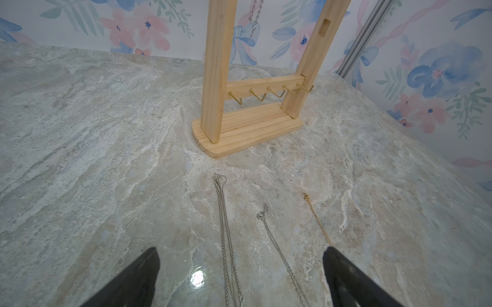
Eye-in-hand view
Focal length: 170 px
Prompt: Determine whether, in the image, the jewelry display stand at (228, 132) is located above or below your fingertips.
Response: In the image, the jewelry display stand at (228, 132) is above the fingertips.

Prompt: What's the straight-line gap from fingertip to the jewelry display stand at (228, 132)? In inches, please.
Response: I estimate 9.3 in.

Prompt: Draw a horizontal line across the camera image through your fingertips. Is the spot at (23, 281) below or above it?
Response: The spot at (23, 281) appears below the fingertips in the camera image.

